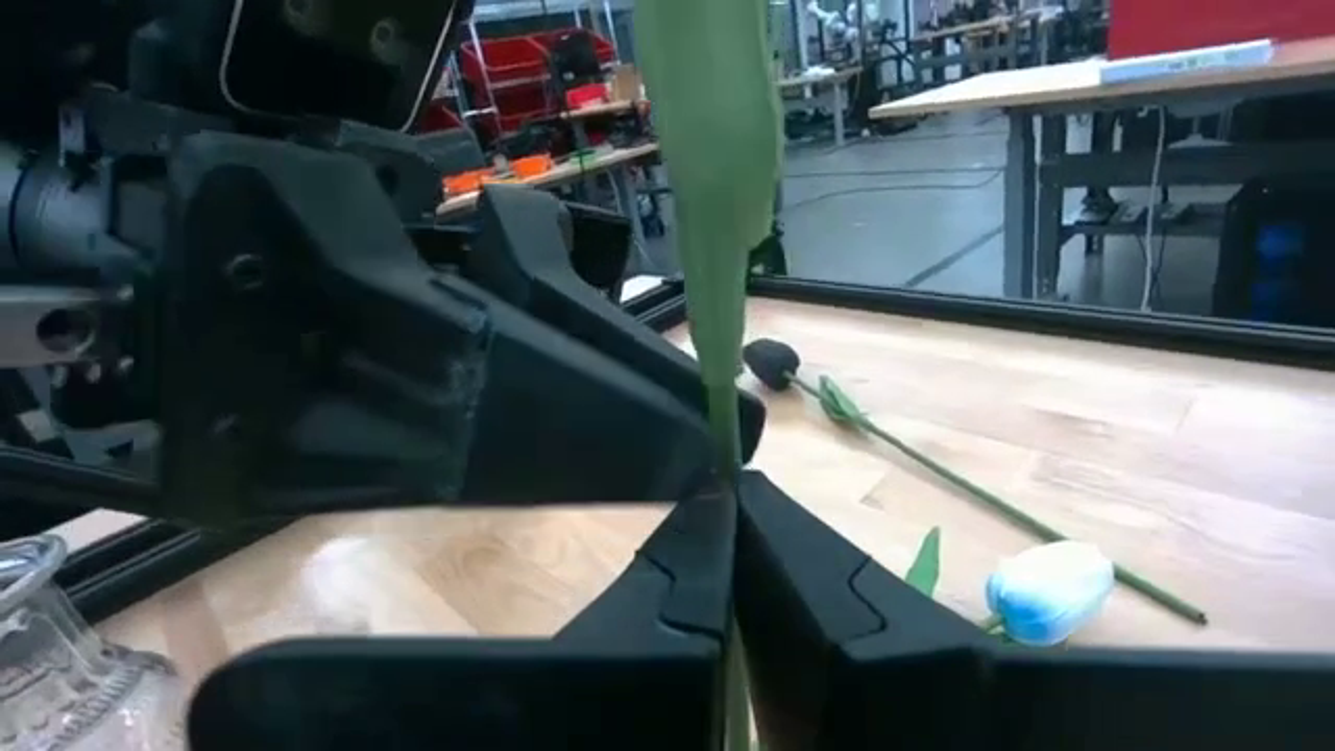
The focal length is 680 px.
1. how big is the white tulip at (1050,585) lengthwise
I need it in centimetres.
5 cm.
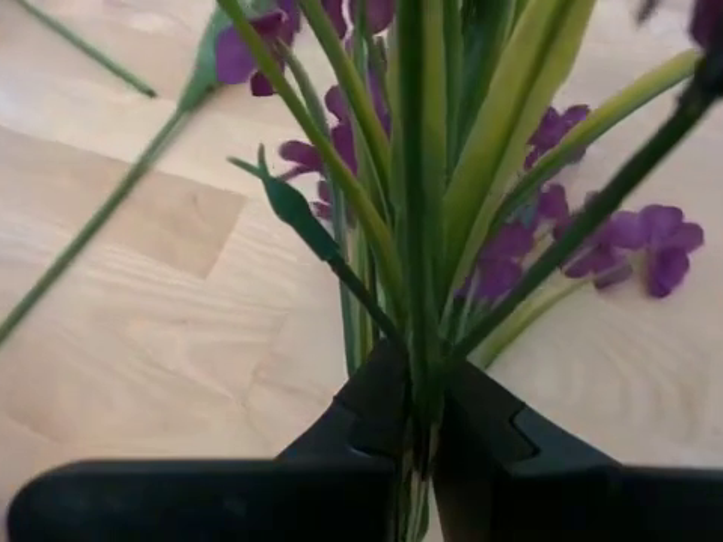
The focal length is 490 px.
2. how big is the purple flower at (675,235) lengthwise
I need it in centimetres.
3 cm.
